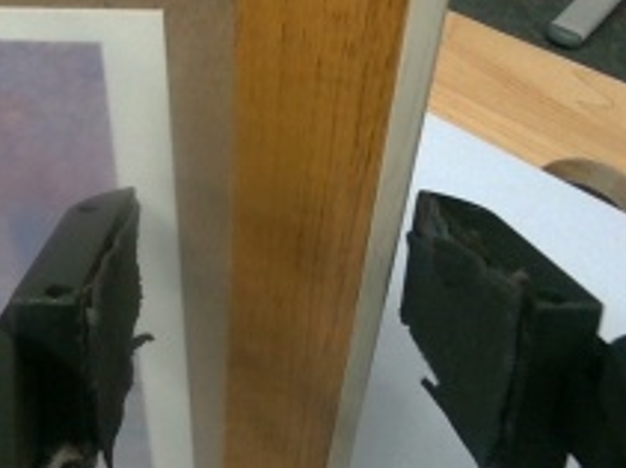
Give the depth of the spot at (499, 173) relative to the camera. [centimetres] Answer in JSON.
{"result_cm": 28.8}

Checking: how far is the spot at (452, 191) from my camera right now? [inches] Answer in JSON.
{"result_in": 11.1}

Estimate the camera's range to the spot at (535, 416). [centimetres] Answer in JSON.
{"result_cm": 7.4}

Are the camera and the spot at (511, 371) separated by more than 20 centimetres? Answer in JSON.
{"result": false}

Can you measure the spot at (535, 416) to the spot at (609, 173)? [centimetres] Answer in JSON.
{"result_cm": 27.3}

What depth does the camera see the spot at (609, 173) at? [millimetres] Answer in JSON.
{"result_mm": 319}

